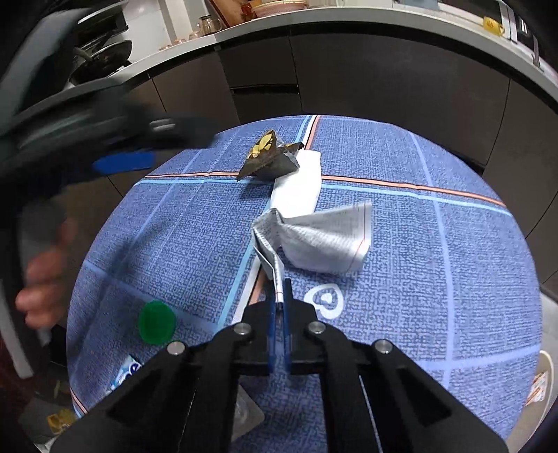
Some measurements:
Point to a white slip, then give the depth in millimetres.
(298,188), 199 millimetres
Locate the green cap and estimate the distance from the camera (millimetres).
(156,322), 144 millimetres
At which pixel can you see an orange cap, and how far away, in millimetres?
I can't answer that: there isn't an orange cap in the photo.
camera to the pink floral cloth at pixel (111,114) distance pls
This photo doesn't show any pink floral cloth.
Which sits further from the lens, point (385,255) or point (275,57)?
It would be point (275,57).
